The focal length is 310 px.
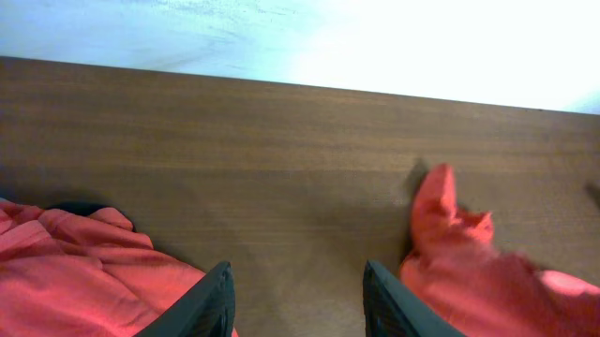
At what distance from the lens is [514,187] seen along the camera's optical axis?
21.47 inches

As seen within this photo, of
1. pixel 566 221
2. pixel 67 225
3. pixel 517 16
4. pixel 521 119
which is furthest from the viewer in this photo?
pixel 521 119

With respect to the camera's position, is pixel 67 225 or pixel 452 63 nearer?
pixel 67 225

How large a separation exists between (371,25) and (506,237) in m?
0.405

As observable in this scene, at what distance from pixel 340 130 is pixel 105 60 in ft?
1.133

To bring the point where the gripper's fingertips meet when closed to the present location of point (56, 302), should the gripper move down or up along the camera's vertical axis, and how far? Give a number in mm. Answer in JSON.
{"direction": "down", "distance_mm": 64}

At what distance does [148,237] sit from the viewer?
352 millimetres

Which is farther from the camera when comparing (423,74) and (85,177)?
(423,74)

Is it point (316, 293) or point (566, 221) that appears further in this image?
point (566, 221)

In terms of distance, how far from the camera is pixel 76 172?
1.165ft

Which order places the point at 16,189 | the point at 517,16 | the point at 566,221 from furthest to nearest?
1. the point at 566,221
2. the point at 517,16
3. the point at 16,189

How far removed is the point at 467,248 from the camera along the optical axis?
0.360 metres

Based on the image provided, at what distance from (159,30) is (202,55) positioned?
62 millimetres

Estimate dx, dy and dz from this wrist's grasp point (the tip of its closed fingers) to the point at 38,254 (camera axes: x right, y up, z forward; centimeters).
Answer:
(-20.9, -3.5, 14.6)

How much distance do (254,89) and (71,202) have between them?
0.277 metres

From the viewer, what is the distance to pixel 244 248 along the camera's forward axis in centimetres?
37.8

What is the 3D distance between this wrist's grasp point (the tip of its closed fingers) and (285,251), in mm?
305

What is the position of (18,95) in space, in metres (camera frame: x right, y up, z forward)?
(-0.346, 0.091, 0.369)

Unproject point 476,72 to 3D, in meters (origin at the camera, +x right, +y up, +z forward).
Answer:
(0.295, 0.162, 0.507)

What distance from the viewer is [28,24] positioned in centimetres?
34.4

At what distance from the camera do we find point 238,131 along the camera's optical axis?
433 mm

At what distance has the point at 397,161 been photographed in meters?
0.492

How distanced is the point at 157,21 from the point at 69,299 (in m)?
0.301

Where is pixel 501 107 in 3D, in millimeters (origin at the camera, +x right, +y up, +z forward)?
(408, 126, 615)

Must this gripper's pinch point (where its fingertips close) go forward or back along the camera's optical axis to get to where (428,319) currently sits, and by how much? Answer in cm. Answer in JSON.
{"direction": "back", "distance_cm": 3.6}

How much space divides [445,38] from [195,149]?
379mm

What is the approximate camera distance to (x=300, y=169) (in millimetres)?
439
